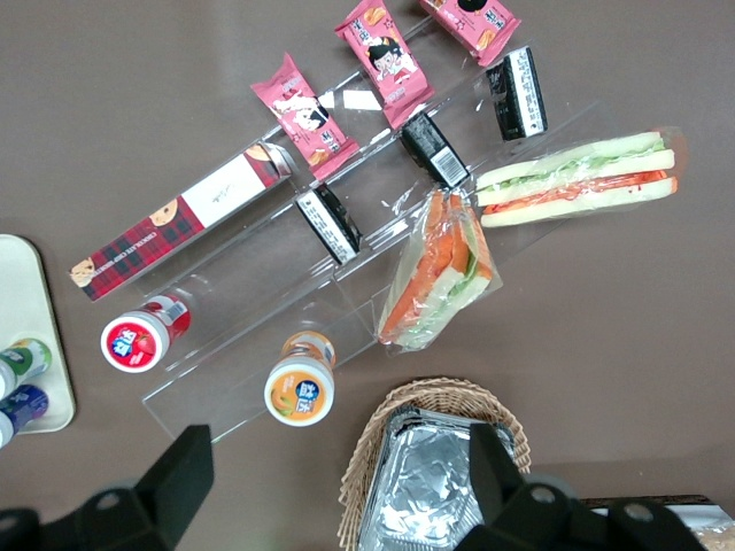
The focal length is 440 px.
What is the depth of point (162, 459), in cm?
11.5
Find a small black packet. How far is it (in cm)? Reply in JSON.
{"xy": [422, 138], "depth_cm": 40.5}
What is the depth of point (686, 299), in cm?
58.9
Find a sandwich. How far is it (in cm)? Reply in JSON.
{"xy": [621, 171], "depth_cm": 31.9}
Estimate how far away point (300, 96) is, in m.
0.463
